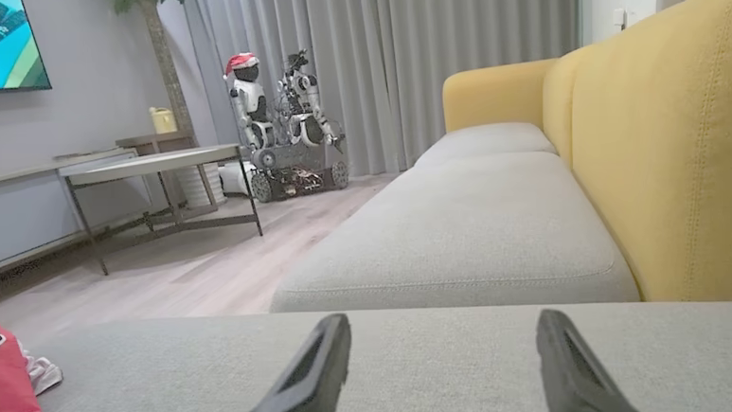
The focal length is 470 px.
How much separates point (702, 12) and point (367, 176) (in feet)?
11.514

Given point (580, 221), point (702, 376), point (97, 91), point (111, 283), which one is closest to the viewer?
point (702, 376)

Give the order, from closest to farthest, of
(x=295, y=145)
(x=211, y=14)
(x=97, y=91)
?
1. (x=97, y=91)
2. (x=295, y=145)
3. (x=211, y=14)

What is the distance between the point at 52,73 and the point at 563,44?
3.181 metres

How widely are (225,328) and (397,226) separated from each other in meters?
0.397

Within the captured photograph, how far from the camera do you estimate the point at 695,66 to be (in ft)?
1.607

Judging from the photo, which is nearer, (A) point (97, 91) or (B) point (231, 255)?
(B) point (231, 255)

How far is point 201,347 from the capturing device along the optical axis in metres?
0.478

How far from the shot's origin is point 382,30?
3.793m

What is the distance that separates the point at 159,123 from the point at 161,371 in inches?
121.68

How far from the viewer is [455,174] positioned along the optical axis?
4.138ft

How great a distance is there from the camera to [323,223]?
8.398 ft

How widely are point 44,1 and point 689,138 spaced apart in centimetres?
337.4

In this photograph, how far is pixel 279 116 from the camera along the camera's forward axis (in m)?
3.796

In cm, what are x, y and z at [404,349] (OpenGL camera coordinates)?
(3.2, -12.1, -38.6)

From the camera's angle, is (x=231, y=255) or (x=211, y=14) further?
(x=211, y=14)

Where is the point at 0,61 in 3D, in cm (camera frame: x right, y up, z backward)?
(-175.4, 68.2, -262.3)

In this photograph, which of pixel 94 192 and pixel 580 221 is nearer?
pixel 580 221

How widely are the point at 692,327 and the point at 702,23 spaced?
13.95 inches

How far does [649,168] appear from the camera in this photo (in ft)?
1.950

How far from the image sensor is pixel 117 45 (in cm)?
338.7

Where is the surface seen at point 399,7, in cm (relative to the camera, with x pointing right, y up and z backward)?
(26.2, 143.9, -372.2)

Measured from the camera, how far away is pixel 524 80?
8.865ft
